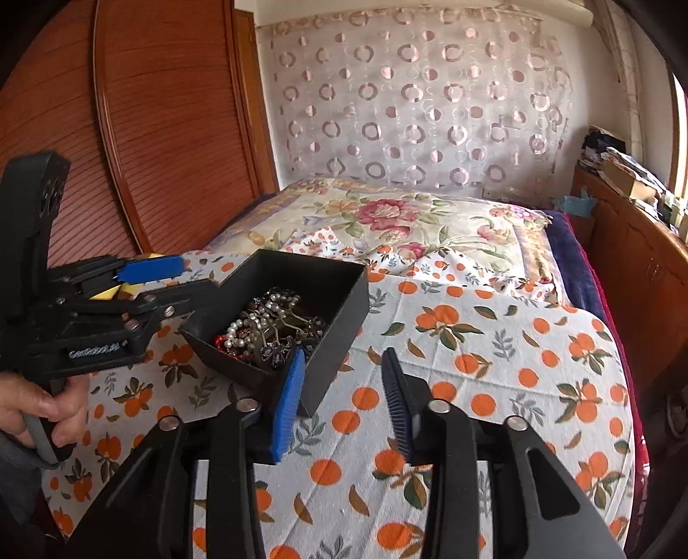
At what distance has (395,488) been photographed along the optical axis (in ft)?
0.451

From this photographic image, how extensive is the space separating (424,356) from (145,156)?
1.027 meters

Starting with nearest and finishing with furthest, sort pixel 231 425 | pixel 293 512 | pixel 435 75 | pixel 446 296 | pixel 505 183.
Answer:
pixel 231 425
pixel 293 512
pixel 446 296
pixel 435 75
pixel 505 183

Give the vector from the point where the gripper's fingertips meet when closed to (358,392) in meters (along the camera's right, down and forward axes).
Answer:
(0.012, 0.045, 0.072)

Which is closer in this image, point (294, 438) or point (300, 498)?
point (300, 498)

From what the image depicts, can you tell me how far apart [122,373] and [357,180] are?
2108 millimetres

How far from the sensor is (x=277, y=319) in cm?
24.9

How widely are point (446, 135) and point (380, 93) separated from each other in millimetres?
560

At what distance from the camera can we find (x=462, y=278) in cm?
55.1

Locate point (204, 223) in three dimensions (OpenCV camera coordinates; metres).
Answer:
(-0.599, -0.288, 1.010)

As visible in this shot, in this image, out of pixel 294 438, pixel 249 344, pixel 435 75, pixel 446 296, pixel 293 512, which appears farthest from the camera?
pixel 435 75

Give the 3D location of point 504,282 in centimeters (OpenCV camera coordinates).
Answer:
(43.9, -2.1, 62.6)

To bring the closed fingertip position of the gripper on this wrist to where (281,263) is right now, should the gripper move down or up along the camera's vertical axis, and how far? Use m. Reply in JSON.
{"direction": "up", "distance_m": 0.065}

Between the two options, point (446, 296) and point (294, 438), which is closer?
point (294, 438)

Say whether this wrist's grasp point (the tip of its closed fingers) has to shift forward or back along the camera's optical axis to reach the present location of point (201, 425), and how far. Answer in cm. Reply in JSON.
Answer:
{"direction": "back", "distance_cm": 6.4}

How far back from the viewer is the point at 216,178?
1013 millimetres

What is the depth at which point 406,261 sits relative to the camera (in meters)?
0.788

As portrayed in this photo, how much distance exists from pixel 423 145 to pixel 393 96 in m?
0.441

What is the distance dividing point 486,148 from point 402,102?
27.12 inches

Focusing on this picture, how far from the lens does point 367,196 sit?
124.4 centimetres

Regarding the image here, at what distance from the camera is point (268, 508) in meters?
0.131

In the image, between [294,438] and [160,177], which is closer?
[294,438]

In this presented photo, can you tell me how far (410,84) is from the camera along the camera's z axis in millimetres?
1400

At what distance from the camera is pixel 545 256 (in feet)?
2.503

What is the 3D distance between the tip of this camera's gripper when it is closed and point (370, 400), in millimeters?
84

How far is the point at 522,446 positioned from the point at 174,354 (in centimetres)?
30.9

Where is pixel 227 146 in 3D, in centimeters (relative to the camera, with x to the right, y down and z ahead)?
(-54.0, -67.3, 102.3)
